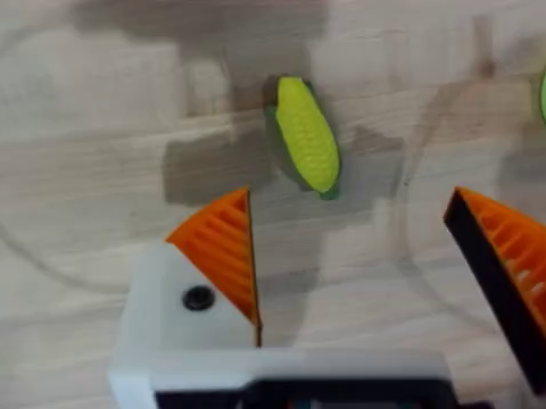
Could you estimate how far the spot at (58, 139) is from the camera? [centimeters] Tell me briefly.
29.1 centimetres.
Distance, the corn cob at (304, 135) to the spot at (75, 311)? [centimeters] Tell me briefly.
Best guess: 22.2 centimetres.
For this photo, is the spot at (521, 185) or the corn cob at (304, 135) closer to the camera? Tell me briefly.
Should be the corn cob at (304, 135).
